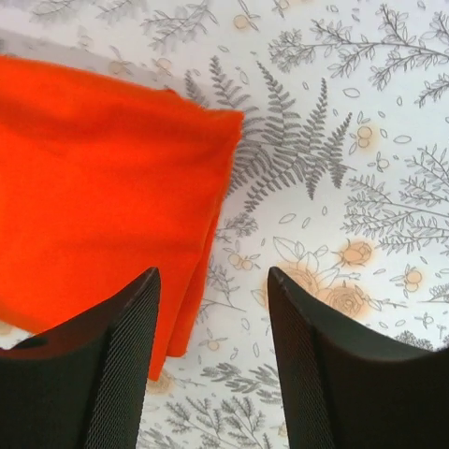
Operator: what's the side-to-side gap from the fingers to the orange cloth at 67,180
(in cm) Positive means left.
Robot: +9.8
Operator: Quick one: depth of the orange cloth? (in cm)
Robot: 24.5
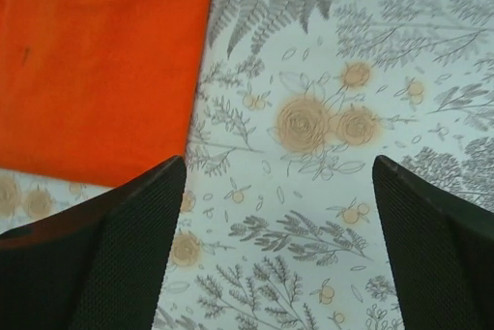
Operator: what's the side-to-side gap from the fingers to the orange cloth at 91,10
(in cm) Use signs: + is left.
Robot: +16.4
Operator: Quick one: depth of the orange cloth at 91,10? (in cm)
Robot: 32.6
